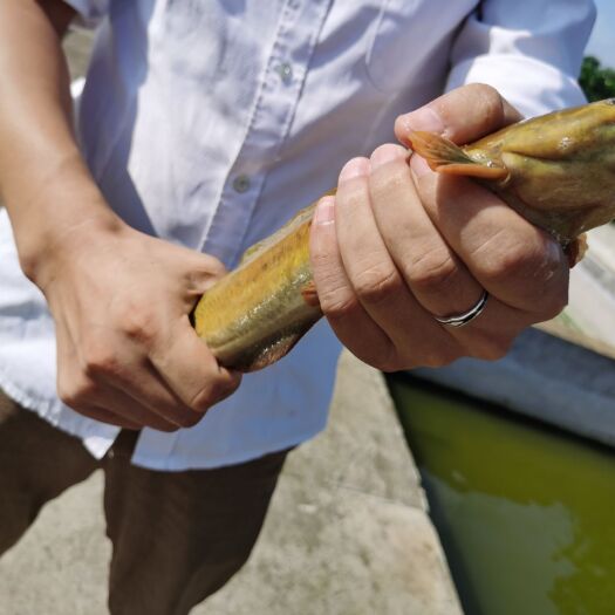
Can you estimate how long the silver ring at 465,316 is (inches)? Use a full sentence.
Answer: A ruler laid along the silver ring at 465,316 would read about 0.7 in.
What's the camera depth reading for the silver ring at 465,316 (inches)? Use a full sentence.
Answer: The silver ring at 465,316 sits 15.1 in from the camera.
